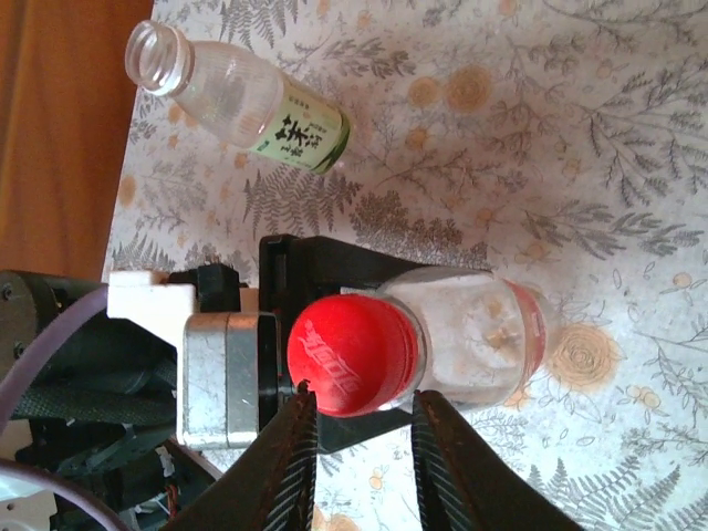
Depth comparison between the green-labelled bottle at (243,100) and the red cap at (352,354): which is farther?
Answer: green-labelled bottle
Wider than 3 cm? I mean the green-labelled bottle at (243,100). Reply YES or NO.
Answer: YES
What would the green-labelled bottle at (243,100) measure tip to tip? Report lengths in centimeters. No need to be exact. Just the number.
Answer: 17
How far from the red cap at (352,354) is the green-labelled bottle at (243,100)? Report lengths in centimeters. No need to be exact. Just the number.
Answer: 24
